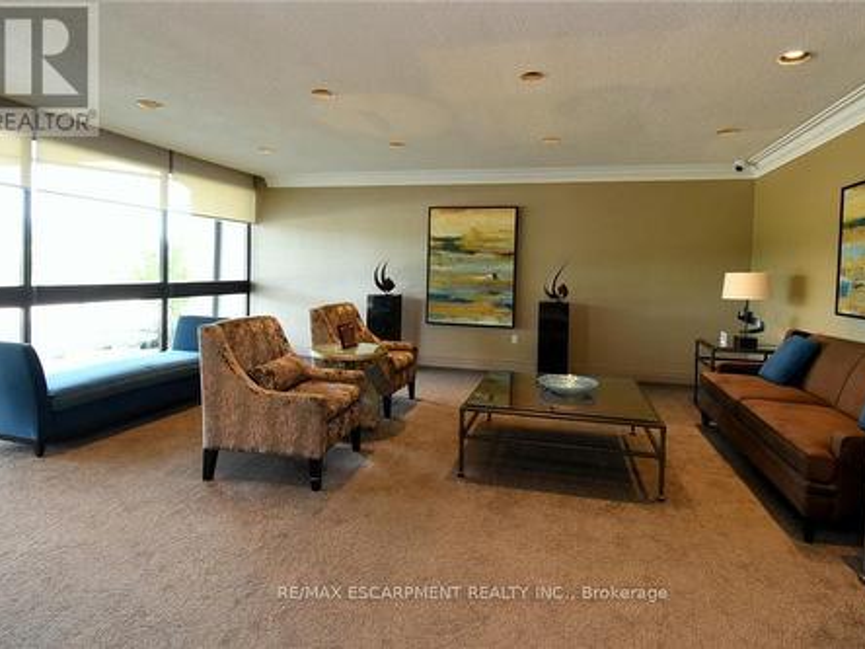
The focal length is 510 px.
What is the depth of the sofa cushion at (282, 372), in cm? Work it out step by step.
Edges: (255, 383), (305, 363)
Actual size ~ 33.9 cm
Size in pixels = sqrt((305 - 255)**2 + (383 - 363)**2) = 54 px
Distance from the camera = focal length * actual size / size in pixels = 510 * 33.9 / 54 = 320.2 cm
